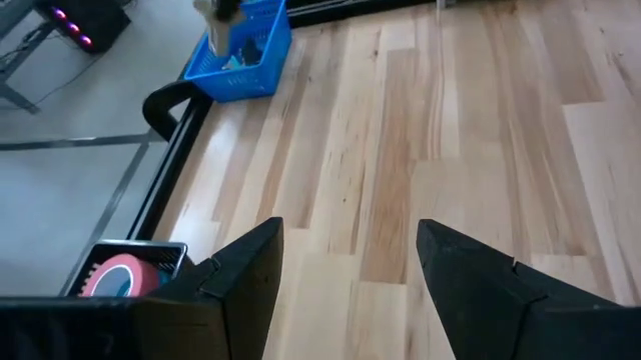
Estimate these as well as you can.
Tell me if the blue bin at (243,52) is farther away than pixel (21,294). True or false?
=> false
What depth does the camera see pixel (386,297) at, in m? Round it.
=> 0.25
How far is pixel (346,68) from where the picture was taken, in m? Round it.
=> 0.41
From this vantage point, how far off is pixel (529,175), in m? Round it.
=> 0.27
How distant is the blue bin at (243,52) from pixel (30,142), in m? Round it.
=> 2.87
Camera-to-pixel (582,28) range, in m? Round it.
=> 0.34
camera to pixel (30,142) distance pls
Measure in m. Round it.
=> 2.41
